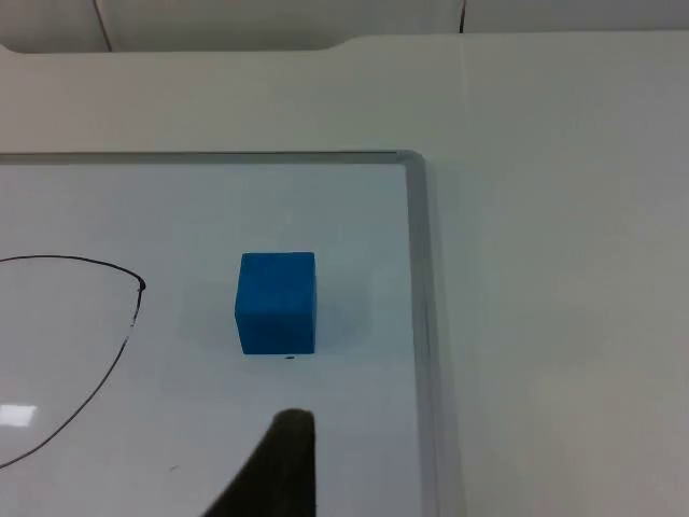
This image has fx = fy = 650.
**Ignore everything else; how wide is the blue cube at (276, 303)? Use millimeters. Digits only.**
51

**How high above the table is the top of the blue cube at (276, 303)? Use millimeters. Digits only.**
57

